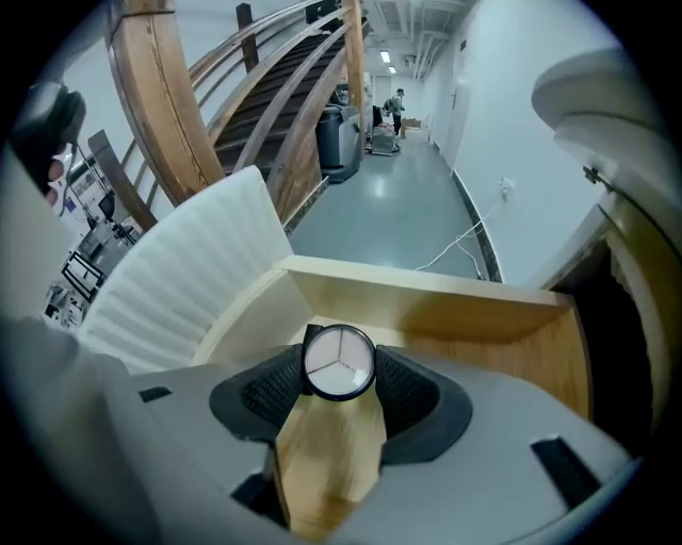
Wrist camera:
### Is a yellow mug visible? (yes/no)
no

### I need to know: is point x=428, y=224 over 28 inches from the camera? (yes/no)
yes

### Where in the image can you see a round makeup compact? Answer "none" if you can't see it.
x=338, y=361

